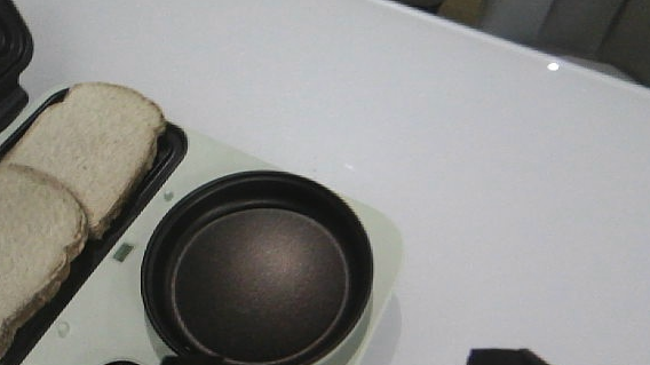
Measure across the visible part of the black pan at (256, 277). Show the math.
True size ~ 16.2 cm
Opposite edges: (155, 230), (360, 314)
Size in pixels = sqrt((360 - 155)**2 + (314 - 230)**2) = 222 px
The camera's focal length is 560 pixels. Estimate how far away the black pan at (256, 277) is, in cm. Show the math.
Distance = focal length * true size / size in pixels = 560 * 16.2 / 222 = 40.9 cm
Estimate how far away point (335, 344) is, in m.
0.375
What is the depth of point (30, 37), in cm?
47.9
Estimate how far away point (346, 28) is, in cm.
65.0
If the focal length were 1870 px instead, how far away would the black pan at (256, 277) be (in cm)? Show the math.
Distance = focal length * true size / size in pixels = 1870 * 16.2 / 222 = 136.5 cm
